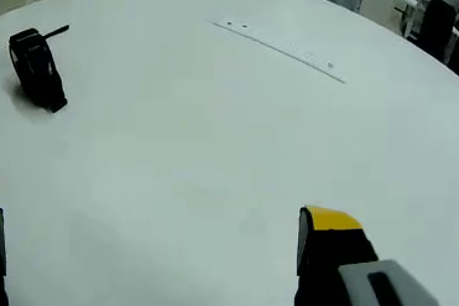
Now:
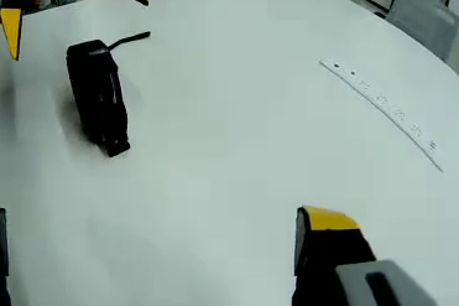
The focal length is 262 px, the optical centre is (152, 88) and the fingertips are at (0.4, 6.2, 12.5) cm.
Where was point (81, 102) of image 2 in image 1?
[26, 78]
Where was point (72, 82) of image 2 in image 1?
[15, 67]
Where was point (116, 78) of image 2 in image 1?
[51, 56]
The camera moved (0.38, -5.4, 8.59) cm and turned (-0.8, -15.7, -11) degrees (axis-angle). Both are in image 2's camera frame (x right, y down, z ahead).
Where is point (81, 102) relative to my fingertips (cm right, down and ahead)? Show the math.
Same point in image 1: (26, 78)
Lens distortion: too large to triangulate
Estimated depth ≈ 25.7 cm
Right of the camera ≈ -7.2 cm
Down from the camera ≈ 1.4 cm
From the fingertips = (right, down, depth) − fingertips = (-7.2, 1.4, 25.7) − (0.4, 6.2, 12.5) = (-7.6, -4.8, 13.2) cm
Between the fingers? no
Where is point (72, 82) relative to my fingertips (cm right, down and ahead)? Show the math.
Same point in image 1: (15, 67)
Lens distortion: too large to triangulate
Estimated depth ≈ 26.5 cm
Right of the camera ≈ -8.4 cm
Down from the camera ≈ -0.6 cm
From the fingertips = (right, down, depth) − fingertips = (-8.4, -0.6, 26.5) − (0.4, 6.2, 12.5) = (-8.8, -6.8, 14.0) cm
Between the fingers? no
